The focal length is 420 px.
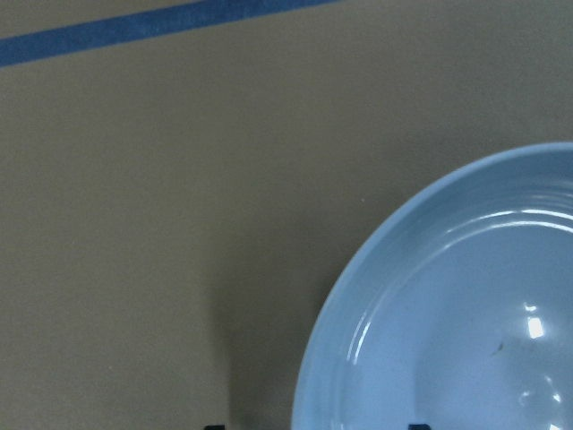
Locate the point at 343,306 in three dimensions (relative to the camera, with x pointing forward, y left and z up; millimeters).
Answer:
(148, -20, -32)

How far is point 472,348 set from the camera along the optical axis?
0.161 m

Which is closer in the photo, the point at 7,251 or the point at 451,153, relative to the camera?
the point at 7,251

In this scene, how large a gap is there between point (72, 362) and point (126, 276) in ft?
0.119

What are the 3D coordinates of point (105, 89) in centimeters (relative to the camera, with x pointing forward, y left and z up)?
(14.9, 6.5, 4.6)

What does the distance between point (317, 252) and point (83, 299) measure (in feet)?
0.285

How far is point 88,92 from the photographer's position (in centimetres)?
14.9

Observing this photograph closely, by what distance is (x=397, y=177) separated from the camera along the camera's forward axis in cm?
16.4

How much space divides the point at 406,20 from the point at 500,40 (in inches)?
1.58

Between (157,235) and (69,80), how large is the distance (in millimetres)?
63

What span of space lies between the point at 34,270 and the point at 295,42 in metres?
0.126

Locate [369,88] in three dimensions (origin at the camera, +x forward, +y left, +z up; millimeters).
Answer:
(162, -32, 50)

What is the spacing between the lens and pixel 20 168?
146 millimetres

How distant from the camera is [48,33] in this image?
0.481 feet

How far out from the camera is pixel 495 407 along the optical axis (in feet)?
0.535

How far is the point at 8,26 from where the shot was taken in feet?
0.475

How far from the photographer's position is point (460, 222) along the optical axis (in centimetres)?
15.7

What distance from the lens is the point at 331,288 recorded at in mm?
161

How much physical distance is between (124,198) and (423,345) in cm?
12.4
